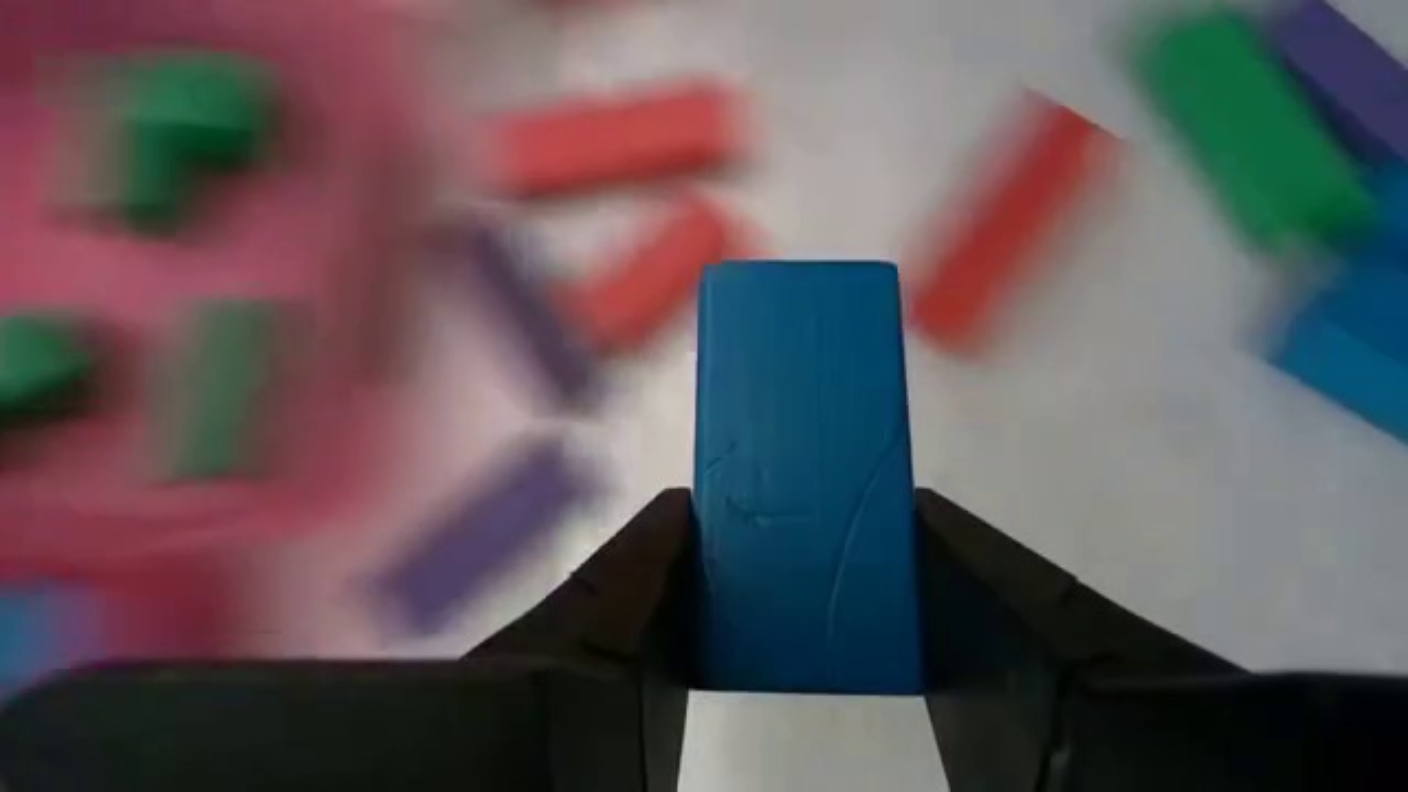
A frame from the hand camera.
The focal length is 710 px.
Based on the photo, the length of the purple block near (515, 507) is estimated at sixty-nine millimetres.
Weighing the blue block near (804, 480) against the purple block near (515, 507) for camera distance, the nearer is the blue block.
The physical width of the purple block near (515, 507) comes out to twenty-two millimetres.
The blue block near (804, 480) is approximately twenty-eight millimetres in width.
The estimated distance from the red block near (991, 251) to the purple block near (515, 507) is one hundred seventy-one millimetres.
